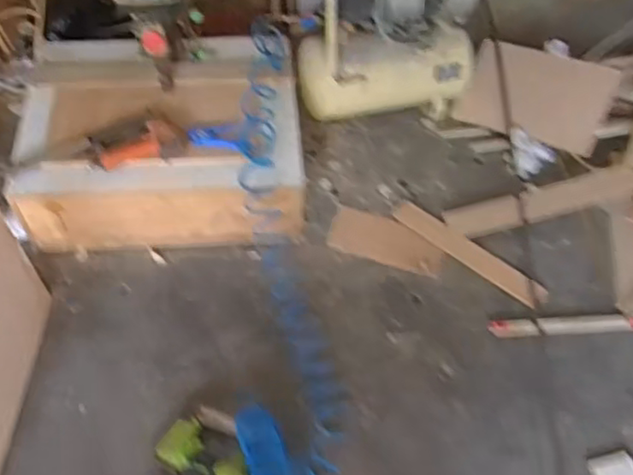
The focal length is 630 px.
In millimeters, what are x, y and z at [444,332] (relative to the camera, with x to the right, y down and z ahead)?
(308, 230, 1535)

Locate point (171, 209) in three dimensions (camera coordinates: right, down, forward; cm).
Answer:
(-35.4, -6.8, 153.5)

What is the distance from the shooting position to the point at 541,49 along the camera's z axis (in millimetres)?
1926

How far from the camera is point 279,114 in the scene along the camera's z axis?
1.55m

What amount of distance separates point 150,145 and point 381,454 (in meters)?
0.88

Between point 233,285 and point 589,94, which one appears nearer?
point 233,285

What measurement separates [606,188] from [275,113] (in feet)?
3.14

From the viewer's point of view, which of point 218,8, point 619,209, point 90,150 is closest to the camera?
point 90,150

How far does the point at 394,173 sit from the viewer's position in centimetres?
182.0

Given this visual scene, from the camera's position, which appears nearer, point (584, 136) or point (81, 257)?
point (81, 257)

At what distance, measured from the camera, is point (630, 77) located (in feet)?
7.04

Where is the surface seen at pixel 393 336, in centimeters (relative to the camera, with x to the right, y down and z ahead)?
(18.3, 23.7, 150.7)

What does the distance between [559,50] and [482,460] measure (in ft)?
4.07

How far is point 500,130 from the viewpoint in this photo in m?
1.89

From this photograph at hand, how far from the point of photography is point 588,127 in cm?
182.6

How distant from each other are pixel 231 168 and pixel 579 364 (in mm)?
936

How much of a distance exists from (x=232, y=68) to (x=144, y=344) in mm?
720

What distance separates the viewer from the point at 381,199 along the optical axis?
175.5cm

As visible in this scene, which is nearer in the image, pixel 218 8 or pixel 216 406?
pixel 216 406

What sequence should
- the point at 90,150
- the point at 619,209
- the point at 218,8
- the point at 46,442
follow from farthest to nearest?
the point at 218,8
the point at 619,209
the point at 90,150
the point at 46,442

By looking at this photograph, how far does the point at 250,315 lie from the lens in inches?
61.07

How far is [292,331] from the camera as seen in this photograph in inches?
56.39

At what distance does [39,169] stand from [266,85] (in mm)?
583
